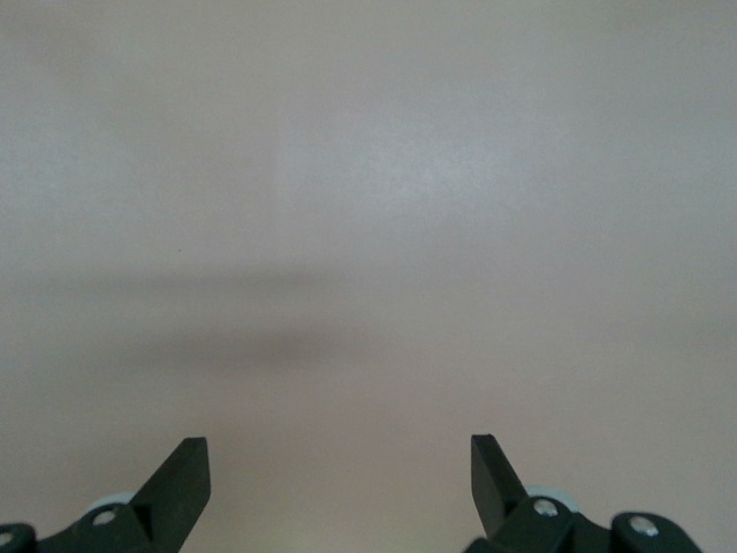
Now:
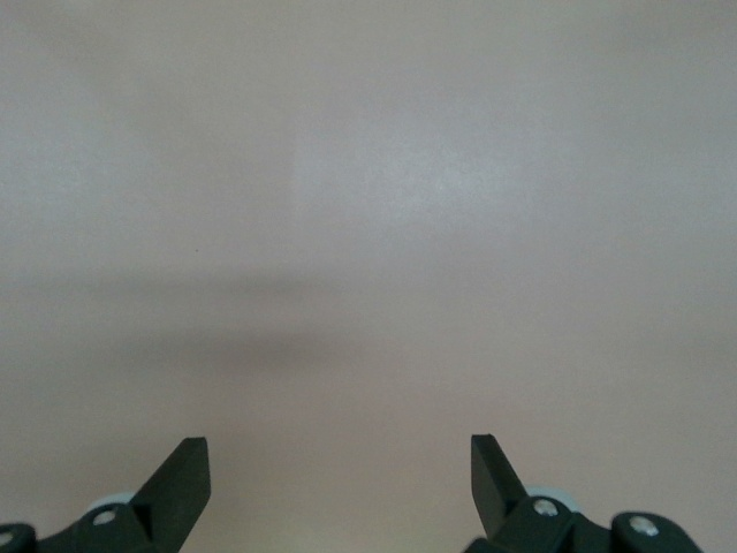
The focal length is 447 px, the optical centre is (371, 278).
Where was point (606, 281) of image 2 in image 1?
[605, 270]
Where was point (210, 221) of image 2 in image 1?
[192, 220]
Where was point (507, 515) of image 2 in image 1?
on the gripper
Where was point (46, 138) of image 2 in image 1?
[18, 139]
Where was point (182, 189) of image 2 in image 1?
[162, 187]
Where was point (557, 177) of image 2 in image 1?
[552, 164]
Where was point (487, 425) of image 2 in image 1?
[488, 422]
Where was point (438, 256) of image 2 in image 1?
[429, 249]
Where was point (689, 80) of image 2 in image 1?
[687, 57]
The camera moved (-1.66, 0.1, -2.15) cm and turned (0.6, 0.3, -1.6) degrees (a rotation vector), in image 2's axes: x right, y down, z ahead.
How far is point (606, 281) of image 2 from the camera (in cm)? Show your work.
In image 1: (605, 270)
Lens distortion: small
With the camera's turn undone = (605, 270) rotated by (-0.6, -0.3, 1.6) degrees = (602, 281)
Shift in x = 602 - 606 = -4 px, too small to triangulate
Depth by eye ≈ 63.9 cm
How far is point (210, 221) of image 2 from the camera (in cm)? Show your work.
In image 1: (192, 220)
Lens distortion: small
With the camera's turn undone = (192, 220) rotated by (-0.6, -0.3, 1.6) degrees = (191, 220)
Shift in x = 191 - 210 = -19 px
Pixels from centre = 191 - 371 = -180 px
Depth = (focal length · move right - pixels from centre · move ahead) / shift = (447 · (-1.66) - (-180) · (-2.15)) / (-19) = (-742.02 - 387) / (-19) = -1129.02 / (-19) = 59.4 cm
